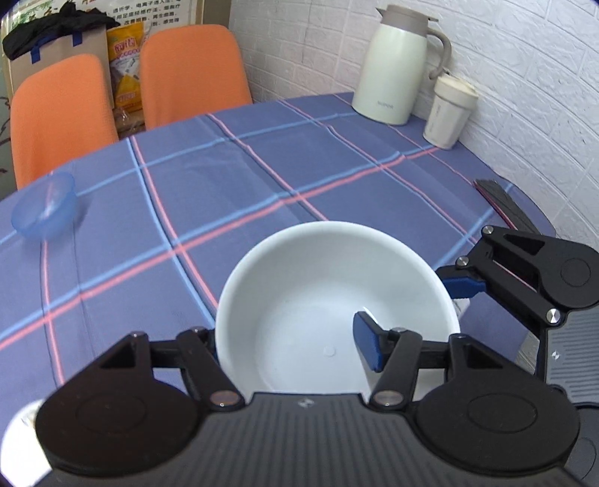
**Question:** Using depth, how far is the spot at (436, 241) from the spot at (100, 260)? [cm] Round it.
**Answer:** 37 cm.

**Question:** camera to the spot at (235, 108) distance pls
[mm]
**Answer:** 471 mm.

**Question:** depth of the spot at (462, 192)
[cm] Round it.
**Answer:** 39 cm.

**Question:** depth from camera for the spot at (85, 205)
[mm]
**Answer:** 260 mm.

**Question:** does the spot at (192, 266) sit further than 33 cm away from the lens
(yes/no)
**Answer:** No.

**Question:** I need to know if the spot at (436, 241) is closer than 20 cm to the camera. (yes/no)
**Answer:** No.

